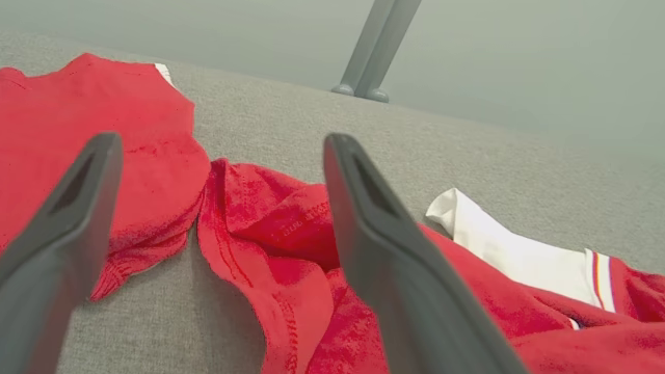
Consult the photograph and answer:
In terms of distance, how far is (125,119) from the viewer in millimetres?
302

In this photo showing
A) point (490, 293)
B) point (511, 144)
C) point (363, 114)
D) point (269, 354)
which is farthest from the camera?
point (511, 144)

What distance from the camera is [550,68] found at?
0.932 m

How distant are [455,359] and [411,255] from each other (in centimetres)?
1.7

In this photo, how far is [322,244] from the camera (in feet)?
0.904

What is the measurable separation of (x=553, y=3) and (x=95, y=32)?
0.708m

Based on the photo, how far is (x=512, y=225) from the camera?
419 millimetres

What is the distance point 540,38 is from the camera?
88.9 cm

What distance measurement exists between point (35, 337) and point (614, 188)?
0.577m

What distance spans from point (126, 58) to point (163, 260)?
0.846 ft

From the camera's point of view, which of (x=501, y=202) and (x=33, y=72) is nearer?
(x=33, y=72)

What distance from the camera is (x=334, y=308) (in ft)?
0.837

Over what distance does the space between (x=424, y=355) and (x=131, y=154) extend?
24.4 centimetres

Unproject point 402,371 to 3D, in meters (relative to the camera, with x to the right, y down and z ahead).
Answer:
(0.009, 0.025, 0.077)

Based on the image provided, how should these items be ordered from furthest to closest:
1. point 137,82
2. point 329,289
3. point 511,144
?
point 511,144 > point 137,82 > point 329,289

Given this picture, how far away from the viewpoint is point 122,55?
45.3 centimetres

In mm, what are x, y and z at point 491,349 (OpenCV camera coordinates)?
(19, 20, 72)

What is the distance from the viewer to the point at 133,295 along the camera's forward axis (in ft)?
0.800

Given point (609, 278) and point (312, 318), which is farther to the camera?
point (609, 278)

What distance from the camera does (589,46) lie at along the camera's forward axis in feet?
3.013

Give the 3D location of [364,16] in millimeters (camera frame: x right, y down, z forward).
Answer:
(49, -261, 783)

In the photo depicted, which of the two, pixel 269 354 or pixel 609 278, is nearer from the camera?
pixel 269 354

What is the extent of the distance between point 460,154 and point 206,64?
17.38 inches
